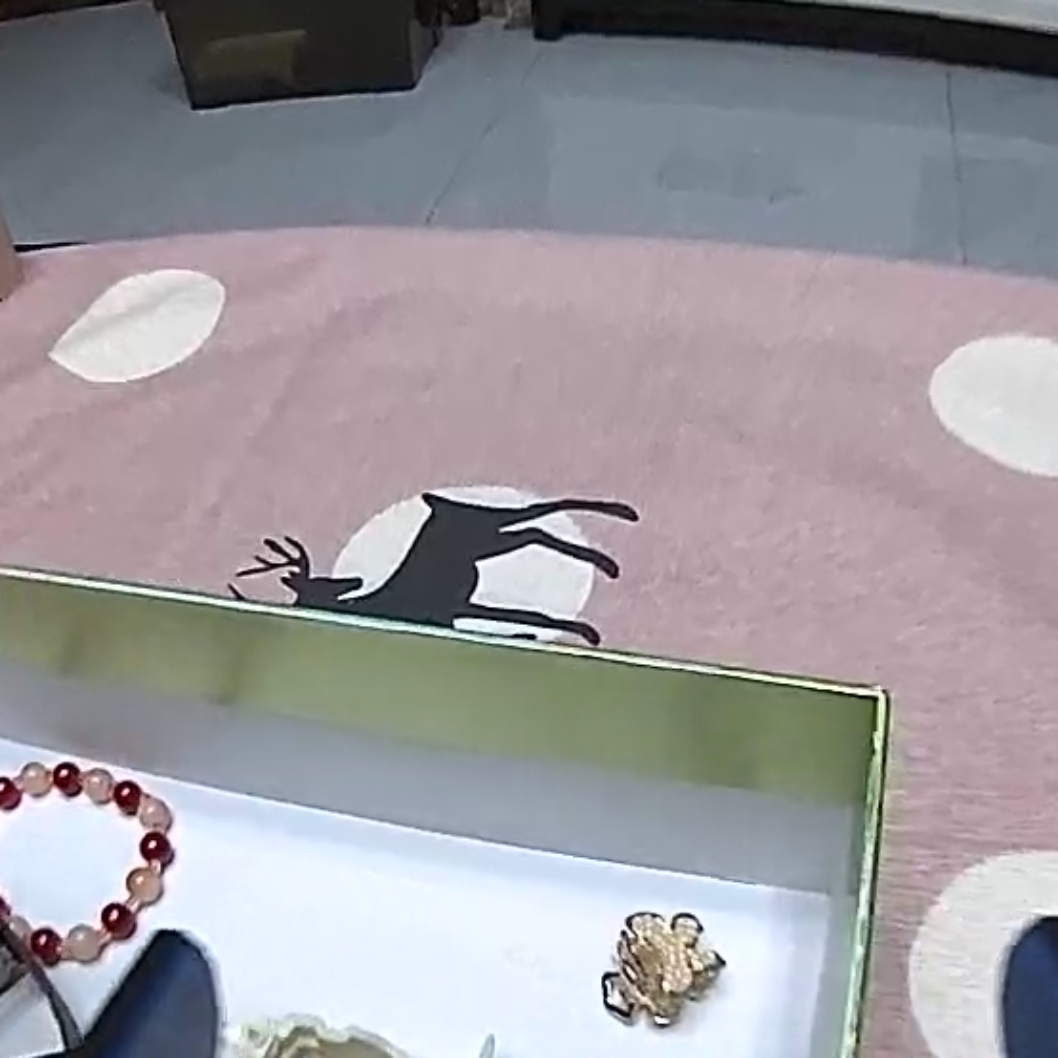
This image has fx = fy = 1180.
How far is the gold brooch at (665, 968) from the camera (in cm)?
25.4
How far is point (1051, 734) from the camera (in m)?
0.281
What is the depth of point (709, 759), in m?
0.222
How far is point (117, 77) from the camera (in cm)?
173.3
